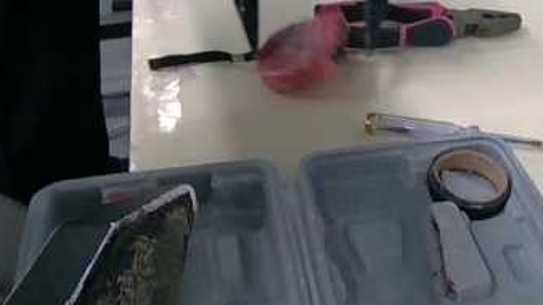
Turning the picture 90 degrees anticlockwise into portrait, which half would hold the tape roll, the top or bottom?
Top
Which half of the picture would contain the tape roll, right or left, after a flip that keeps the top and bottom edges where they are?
Left
